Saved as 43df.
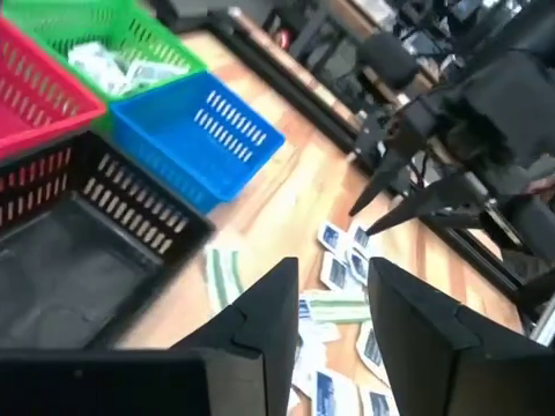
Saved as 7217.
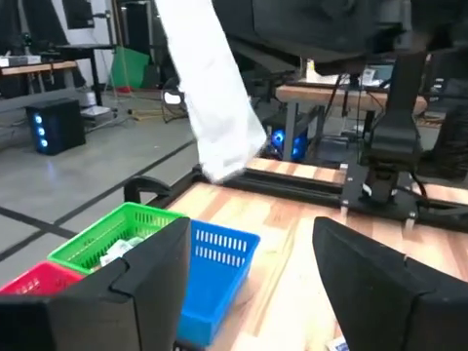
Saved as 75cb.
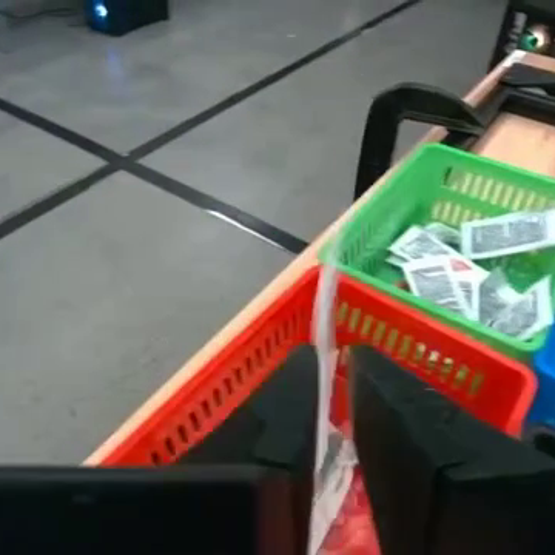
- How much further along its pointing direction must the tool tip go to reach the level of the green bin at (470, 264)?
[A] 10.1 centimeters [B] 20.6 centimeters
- B
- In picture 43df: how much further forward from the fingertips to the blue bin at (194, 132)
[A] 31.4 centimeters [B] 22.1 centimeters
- A
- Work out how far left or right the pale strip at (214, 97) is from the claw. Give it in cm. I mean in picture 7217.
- 1.4 centimeters left
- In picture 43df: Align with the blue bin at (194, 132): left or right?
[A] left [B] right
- A
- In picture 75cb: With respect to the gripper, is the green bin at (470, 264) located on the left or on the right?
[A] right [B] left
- A
